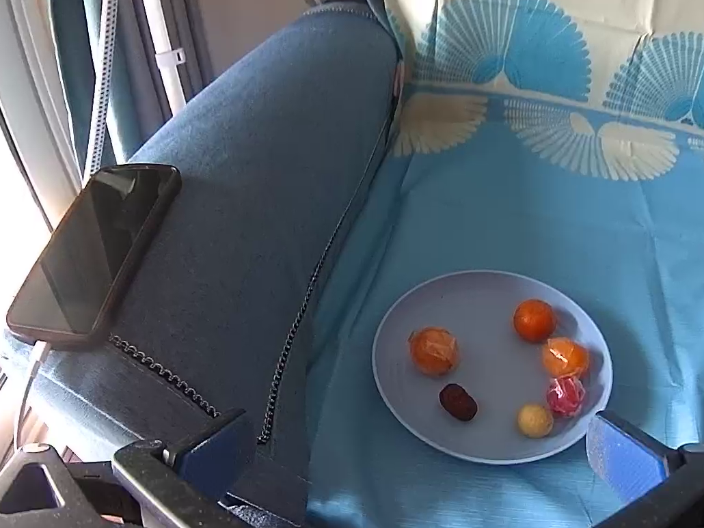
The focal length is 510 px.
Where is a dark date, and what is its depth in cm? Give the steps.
Position in the image: (458, 402)
Edges: (443, 388), (473, 418)
Size in pixels = √((473 - 443)² + (418 - 388)²) = 42 px
True size ≈ 3.2 cm
Distance = focal length · true size / size in pixels = 510 · 3.2 / 42 = 38.9 cm
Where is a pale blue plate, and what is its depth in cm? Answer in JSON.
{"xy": [491, 359], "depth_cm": 41.9}
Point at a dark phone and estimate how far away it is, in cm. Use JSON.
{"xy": [95, 256], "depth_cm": 26.8}
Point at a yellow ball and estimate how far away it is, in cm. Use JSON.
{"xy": [535, 421], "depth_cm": 36.0}
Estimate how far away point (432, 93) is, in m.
0.701
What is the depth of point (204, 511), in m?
0.071
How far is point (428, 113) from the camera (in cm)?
70.1
